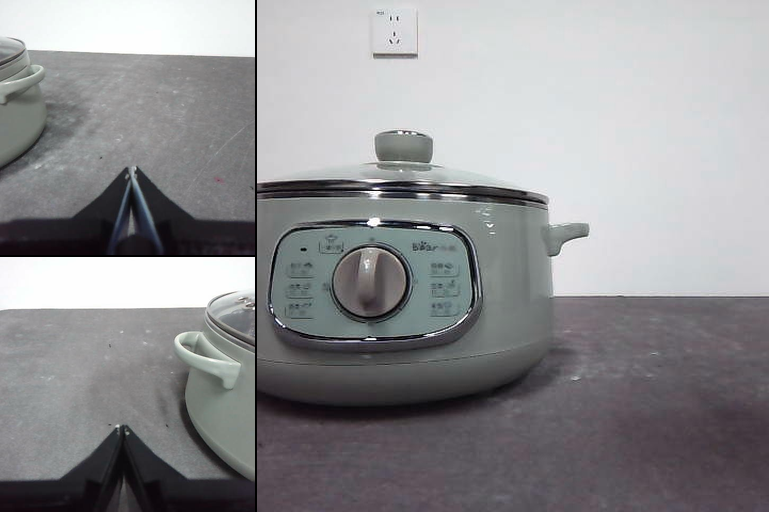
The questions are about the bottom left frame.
Camera distance of the point at 56,344?
51 centimeters
what's the real distance the point at 229,376 to the pot at 235,411
3 centimeters
Estimate how far the point at 64,361 lies from the point at 207,346 in the physical scene.
29 centimeters
